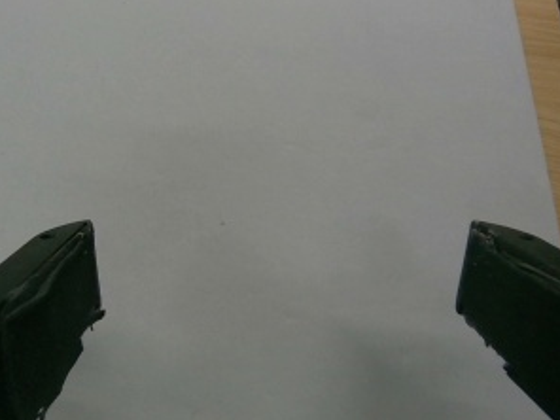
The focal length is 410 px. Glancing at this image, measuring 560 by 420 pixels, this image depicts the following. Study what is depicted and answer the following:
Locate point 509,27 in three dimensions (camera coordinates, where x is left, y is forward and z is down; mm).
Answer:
(-115, 218, -92)

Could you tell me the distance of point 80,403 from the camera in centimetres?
11.0

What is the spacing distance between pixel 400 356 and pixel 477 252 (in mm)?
51

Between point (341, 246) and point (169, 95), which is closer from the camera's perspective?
point (341, 246)

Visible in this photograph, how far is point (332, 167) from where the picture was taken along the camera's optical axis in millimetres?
161

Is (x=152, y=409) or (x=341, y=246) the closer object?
(x=152, y=409)

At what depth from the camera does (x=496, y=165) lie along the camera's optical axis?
0.169 metres

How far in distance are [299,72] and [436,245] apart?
0.096 metres

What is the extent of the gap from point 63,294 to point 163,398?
5.7cm

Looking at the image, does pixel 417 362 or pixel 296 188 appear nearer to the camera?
pixel 417 362

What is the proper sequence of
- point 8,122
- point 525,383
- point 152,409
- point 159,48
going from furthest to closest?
point 159,48
point 8,122
point 152,409
point 525,383

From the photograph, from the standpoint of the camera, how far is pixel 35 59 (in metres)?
0.179

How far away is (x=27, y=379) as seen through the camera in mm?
61

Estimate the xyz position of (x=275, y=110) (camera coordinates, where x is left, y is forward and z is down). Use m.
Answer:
(0.002, 0.174, -0.042)

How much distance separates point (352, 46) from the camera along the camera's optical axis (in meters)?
0.200

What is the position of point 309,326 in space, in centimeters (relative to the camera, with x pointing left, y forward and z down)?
(-0.9, 12.8, 3.6)

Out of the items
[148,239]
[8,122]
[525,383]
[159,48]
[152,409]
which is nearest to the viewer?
[525,383]

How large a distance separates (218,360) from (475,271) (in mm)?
73

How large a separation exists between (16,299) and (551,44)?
0.929ft

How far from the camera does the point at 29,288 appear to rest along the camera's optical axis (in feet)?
0.204

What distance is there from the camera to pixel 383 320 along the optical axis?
132mm

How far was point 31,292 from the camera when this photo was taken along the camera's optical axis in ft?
0.206

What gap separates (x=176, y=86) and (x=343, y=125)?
7.4 cm
